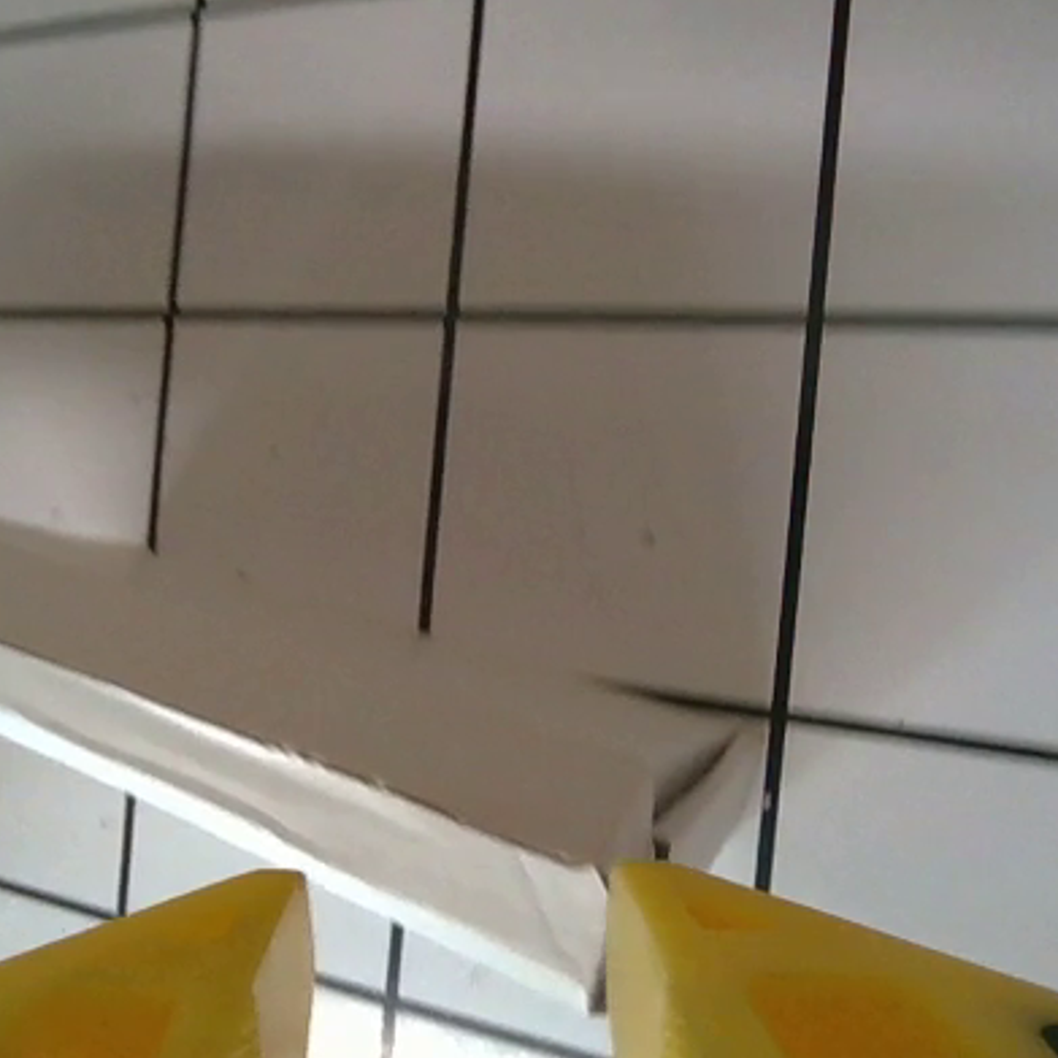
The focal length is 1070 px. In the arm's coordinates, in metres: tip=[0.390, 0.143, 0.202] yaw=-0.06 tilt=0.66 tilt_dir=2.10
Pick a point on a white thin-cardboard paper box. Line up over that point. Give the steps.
White thin-cardboard paper box: pixel (466, 794)
Where the gripper would land: (622, 804)
Error right in the image ≈ -0.021 m
Error up in the image ≈ 0.001 m
Image right, in the arm's axes = (cos(yaw), sin(yaw)) = (cos(-0.06), sin(-0.06)) = (0.998, -0.060)
Image up, in the arm's axes = (-sin(yaw), cos(yaw)) = (0.060, 0.998)
Move = error right · image right + error up · image up = -0.021 · (0.998, -0.060) + 0.001 · (0.060, 0.998) = (-0.021, 0.002) m
Target = tip + move = (0.390, 0.143) + (-0.021, 0.002) = (0.369, 0.145) m
Distance to move = √((-0.021)² + 0.002²) = 0.021 m
Lined up already (within 0.02 m)? 0.021 ≥ 0.02, so no
